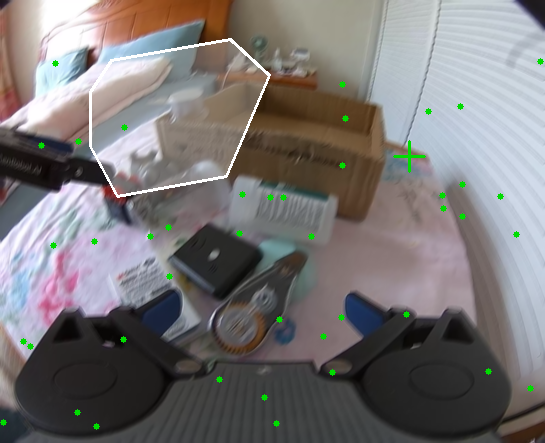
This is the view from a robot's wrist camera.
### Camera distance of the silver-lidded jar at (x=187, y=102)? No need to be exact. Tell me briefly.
Roughly 9 inches.

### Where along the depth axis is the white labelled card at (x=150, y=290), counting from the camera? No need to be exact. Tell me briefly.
Roughly 7 inches.

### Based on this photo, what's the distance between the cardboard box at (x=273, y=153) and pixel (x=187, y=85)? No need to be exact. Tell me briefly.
Estimated: 40 inches.

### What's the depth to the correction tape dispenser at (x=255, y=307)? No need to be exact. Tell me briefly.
6 inches from the camera.

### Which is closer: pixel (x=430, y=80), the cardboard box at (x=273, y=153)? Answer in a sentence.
The cardboard box at (x=273, y=153) is closest.

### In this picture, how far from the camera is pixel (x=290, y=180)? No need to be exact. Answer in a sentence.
That's 10 inches.

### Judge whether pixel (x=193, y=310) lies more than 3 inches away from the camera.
Yes.

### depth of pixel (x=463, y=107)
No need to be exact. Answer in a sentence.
It's roughly 15 inches from the lens.

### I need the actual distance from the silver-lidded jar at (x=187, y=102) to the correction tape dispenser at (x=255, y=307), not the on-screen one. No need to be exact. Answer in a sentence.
It's about 9 inches.

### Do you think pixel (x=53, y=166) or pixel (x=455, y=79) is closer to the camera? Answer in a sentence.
Pixel (x=53, y=166) sits closer.

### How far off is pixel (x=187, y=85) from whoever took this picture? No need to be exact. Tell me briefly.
38 inches from the camera.

